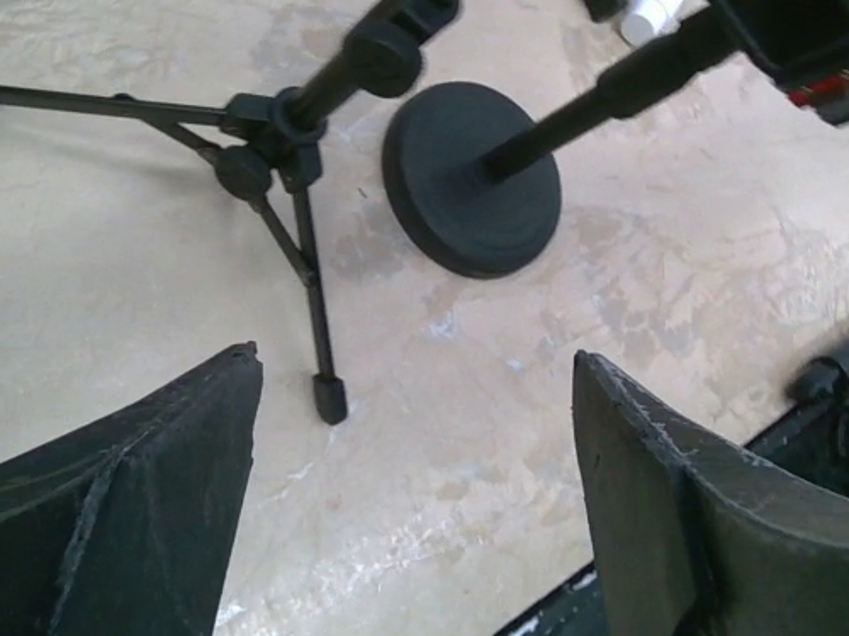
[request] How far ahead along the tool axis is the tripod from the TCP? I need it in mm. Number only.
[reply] 200
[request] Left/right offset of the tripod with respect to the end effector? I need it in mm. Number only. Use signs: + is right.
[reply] 17
